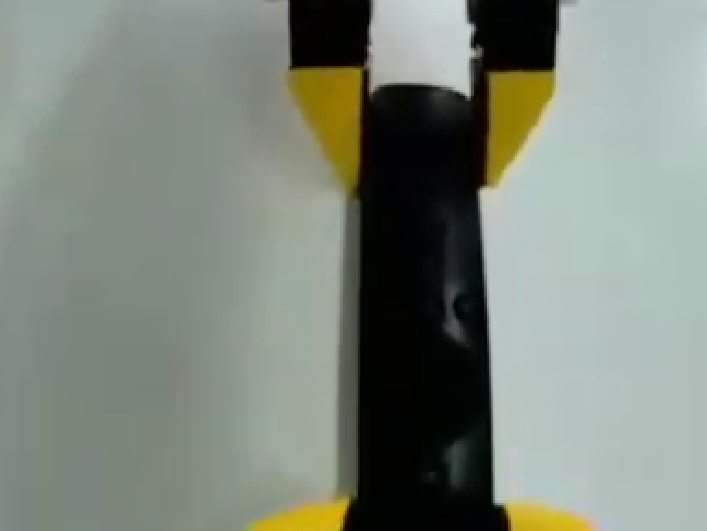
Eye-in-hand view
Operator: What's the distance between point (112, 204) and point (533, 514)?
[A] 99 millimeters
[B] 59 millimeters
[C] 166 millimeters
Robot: [C]
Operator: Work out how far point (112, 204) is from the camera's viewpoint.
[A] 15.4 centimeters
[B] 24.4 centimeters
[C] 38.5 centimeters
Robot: [A]
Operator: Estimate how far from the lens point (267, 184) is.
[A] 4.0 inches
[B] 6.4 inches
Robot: [B]
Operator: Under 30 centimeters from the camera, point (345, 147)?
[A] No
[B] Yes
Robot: [B]
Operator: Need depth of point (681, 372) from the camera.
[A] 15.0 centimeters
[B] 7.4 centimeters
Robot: [A]
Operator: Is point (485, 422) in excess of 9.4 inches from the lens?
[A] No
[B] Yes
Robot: [A]
